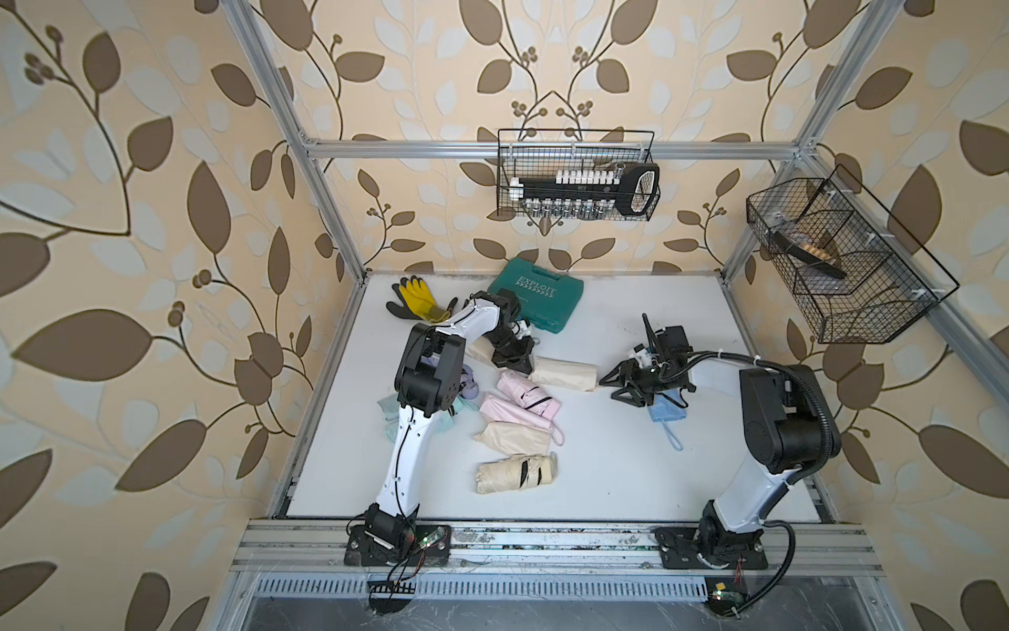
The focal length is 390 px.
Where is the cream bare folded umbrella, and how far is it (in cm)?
(517, 471), 80.5 cm
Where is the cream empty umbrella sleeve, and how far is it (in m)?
(515, 435), 0.882 m
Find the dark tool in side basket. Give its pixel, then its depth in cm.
(802, 256), 75.5 cm
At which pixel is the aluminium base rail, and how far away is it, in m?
(558, 546), 0.763 m
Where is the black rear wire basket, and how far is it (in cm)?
(557, 174), 82.5 cm
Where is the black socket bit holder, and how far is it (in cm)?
(635, 189), 85.2 cm
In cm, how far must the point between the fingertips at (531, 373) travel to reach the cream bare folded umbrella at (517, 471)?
26.8
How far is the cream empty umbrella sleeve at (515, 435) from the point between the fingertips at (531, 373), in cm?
18.0
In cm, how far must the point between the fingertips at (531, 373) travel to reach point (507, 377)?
8.6
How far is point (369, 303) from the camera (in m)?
1.171
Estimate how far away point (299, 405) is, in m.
0.966
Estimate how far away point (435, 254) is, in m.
1.207
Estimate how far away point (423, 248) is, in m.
1.194
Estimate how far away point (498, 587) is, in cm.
71.8
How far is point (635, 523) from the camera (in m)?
0.785
